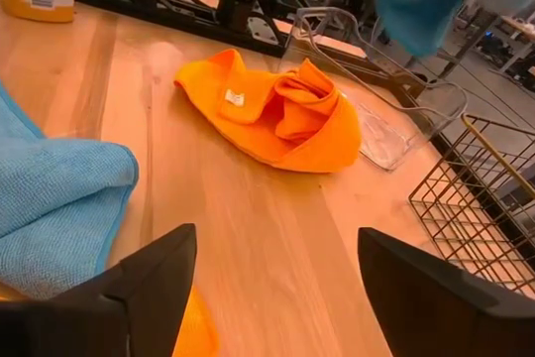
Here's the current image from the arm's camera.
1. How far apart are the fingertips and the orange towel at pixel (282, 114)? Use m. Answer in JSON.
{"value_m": 0.285}
